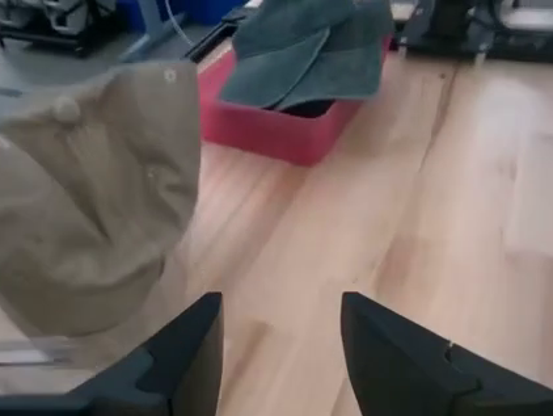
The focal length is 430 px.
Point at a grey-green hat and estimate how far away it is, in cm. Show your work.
Pixel: (308, 46)
Edge pixels: (236, 55), (381, 55)
Size in pixels = 381 − 236 = 145 px
True size ≈ 17.7 cm
Distance from the camera = focal length × true size / size in pixels = 430 × 17.7 / 145 = 52.5 cm
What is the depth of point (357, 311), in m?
0.093
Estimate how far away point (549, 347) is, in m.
0.324
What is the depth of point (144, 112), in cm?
28.8
